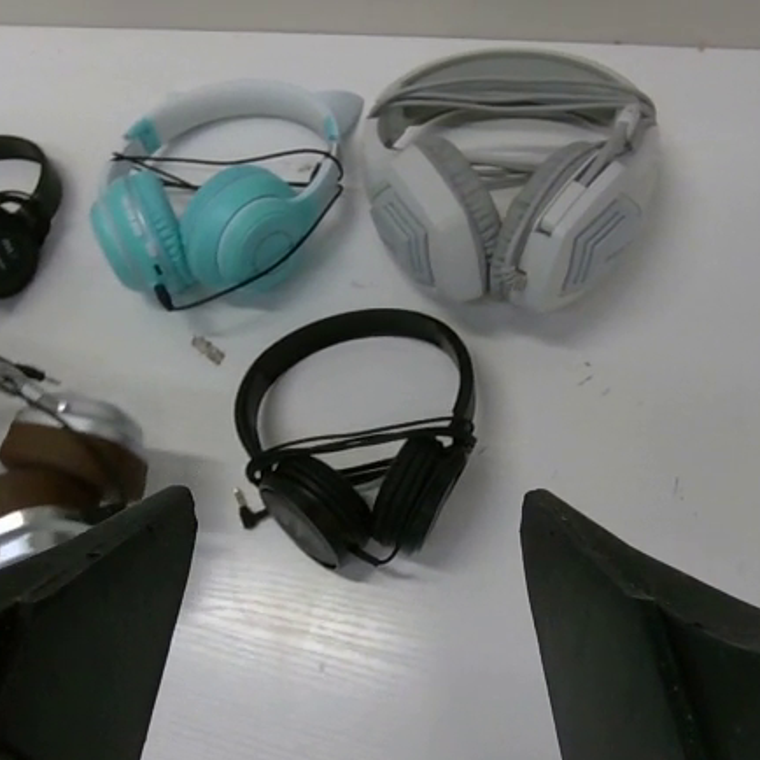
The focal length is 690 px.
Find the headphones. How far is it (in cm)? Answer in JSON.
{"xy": [534, 258], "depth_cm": 38.4}
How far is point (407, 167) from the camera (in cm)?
40.1
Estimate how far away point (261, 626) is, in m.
0.41
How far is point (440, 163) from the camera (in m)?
0.40
